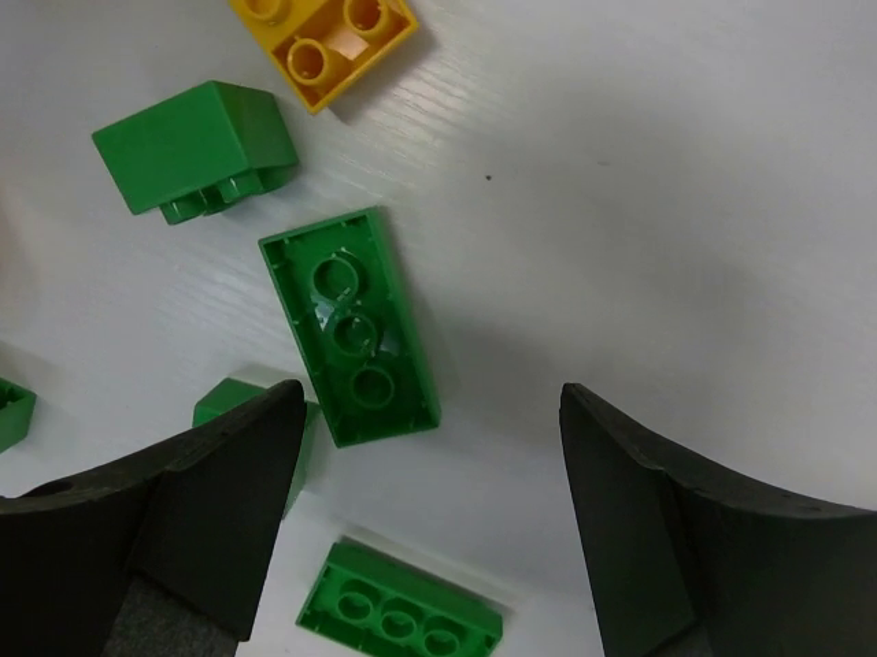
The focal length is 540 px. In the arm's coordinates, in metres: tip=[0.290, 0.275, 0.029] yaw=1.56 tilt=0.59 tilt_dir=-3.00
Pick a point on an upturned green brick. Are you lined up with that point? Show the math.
Upturned green brick: pixel (350, 329)
Where the gripper would land: (431, 389)
Error right in the image ≈ -0.022 m
Error up in the image ≈ 0.018 m
Image right, in the arm's axes = (cos(yaw), sin(yaw)) = (cos(1.56), sin(1.56)) = (0.011, 1.000)
Image up, in the arm's axes = (-sin(yaw), cos(yaw)) = (-1.000, 0.011)
Move = error right * image right + error up * image up = -0.022 * (0.011, 1.000) + 0.018 * (-1.000, 0.011) = (-0.018, -0.022) m
Target = tip + move = (0.290, 0.275) + (-0.018, -0.022) = (0.272, 0.253) m
Length of the move = sqrt((-0.018)^2 + (-0.022)^2) = 0.028 m
Lined up (within 0.02 m)? 0.028 >= 0.02, so no
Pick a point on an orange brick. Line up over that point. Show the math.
Orange brick: pixel (324, 41)
Where the gripper would land: (431, 389)
Error right in the image ≈ -0.022 m
Error up in the image ≈ 0.088 m
Image right, in the arm's axes = (cos(yaw), sin(yaw)) = (cos(1.56), sin(1.56)) = (0.011, 1.000)
Image up, in the arm's axes = (-sin(yaw), cos(yaw)) = (-1.000, 0.011)
Move = error right * image right + error up * image up = -0.022 * (0.011, 1.000) + 0.088 * (-1.000, 0.011) = (-0.088, -0.021) m
Target = tip + move = (0.290, 0.275) + (-0.088, -0.021) = (0.202, 0.254) m
Length of the move = sqrt((-0.088)^2 + (-0.021)^2) = 0.090 m
Already lined up (within 0.02 m)? 0.090 >= 0.02, so no
